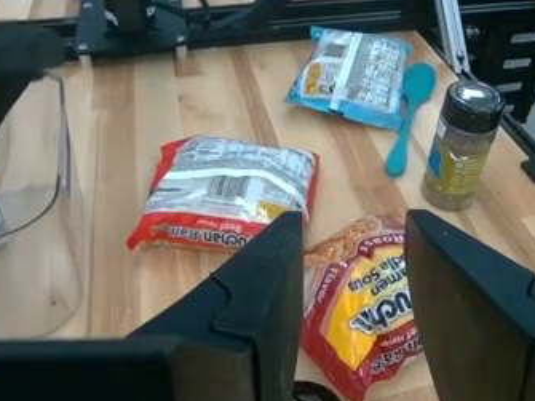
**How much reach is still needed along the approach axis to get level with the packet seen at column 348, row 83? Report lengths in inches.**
Approx. 16.1 in.

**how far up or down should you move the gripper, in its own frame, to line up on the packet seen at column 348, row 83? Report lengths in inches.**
2.7 in down.

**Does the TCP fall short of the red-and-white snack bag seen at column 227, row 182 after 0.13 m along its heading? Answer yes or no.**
Yes.

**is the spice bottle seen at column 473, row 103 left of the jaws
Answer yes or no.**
No.

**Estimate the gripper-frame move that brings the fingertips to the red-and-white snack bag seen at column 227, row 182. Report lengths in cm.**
7.7 cm left, then 10.9 cm down, then 25.9 cm forward.

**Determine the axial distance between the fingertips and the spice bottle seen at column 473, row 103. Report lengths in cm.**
Approx. 27.2 cm.

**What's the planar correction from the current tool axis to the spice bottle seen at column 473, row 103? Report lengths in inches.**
4.2 in right, then 2.0 in down.

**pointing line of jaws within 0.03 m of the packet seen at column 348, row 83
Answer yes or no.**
No.

